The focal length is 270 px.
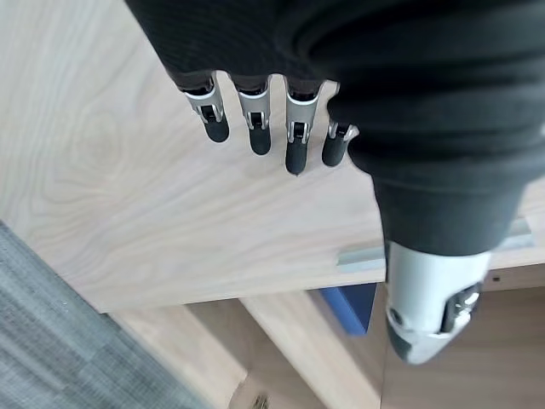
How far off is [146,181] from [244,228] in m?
0.113

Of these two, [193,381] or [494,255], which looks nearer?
[494,255]

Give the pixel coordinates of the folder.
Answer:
[353,308]

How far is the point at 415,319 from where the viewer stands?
6.8cm

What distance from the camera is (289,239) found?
0.235m

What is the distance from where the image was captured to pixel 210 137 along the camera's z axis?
0.172m

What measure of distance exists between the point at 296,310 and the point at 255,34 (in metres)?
0.365

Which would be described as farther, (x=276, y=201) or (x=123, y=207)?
(x=123, y=207)

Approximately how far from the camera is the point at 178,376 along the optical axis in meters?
0.632

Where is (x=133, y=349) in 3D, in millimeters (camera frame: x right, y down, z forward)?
(-337, 304, 622)

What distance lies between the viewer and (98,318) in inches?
23.39

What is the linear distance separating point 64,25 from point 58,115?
0.085m

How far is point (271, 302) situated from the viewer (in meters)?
0.353

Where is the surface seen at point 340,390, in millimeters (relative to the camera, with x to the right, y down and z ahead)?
(94, 260, 406)

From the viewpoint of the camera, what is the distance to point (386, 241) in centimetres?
6.7

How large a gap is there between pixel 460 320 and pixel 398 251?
0.082ft

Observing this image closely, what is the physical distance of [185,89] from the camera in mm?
126

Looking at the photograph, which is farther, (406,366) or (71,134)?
(406,366)
